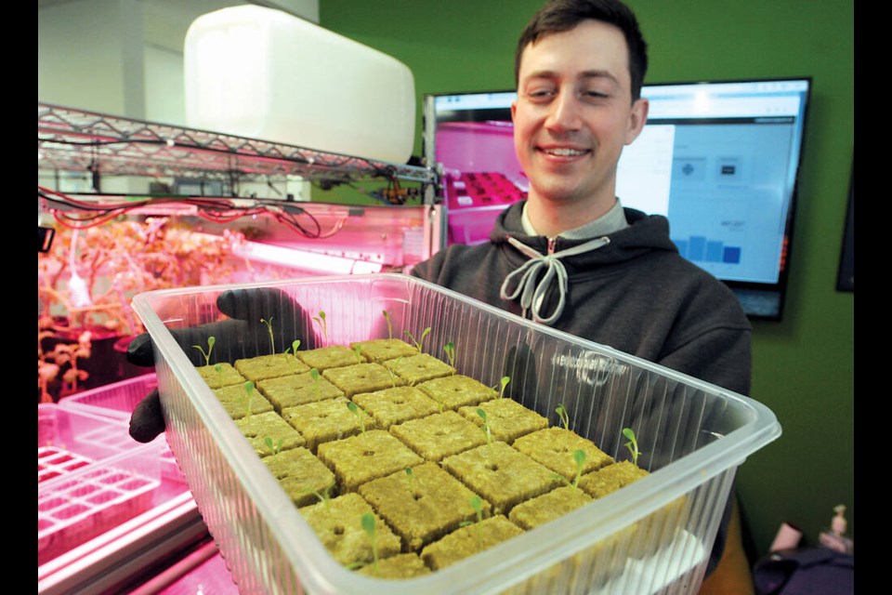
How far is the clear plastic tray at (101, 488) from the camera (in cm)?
34.9
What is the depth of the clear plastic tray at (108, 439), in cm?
44.0
